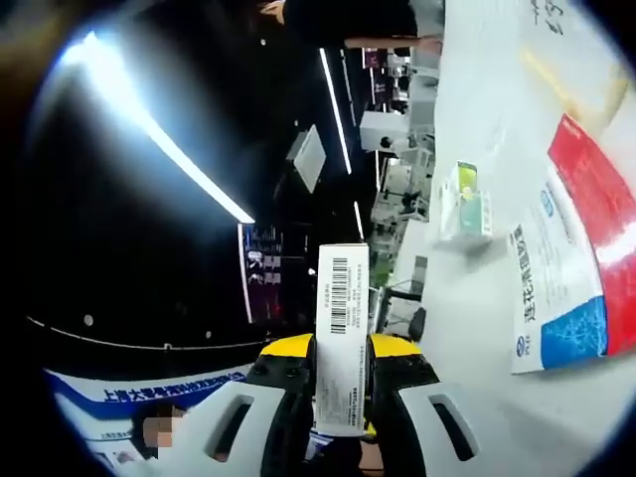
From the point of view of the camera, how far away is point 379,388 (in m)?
0.062

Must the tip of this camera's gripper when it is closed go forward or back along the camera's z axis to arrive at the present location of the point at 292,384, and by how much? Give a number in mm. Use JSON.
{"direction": "back", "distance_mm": 66}

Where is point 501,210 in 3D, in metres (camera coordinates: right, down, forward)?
(0.142, -0.026, 0.138)

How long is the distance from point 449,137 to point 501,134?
0.269m

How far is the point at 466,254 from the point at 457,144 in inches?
8.33

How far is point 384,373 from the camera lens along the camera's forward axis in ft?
0.226

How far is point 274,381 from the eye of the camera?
0.063 metres

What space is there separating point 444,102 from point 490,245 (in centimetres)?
46.0

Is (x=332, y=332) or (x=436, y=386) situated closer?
(x=436, y=386)

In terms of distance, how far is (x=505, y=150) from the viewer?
0.128 m

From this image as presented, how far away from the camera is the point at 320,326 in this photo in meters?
0.104

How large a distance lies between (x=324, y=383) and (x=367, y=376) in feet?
0.076

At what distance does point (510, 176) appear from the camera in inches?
4.81

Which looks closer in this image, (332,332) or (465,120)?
(332,332)

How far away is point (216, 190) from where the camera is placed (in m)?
1.762

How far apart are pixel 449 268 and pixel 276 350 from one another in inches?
10.47

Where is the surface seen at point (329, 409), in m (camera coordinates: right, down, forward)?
(-0.004, 0.093, 0.088)

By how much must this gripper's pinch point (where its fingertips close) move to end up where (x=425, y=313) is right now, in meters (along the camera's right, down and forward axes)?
(0.154, 0.079, 0.219)

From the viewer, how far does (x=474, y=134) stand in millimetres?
207

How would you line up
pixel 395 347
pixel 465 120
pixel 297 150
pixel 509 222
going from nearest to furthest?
pixel 395 347
pixel 509 222
pixel 465 120
pixel 297 150

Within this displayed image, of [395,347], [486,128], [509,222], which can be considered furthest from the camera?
[486,128]

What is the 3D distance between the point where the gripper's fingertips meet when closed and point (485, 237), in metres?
0.149

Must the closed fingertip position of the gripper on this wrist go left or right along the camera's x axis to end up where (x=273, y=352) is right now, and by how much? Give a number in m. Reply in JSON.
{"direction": "left", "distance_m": 0.040}

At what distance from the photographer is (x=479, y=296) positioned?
0.507 feet

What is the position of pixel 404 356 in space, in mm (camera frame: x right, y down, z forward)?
(30, 50, 78)

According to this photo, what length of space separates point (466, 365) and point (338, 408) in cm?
12.2
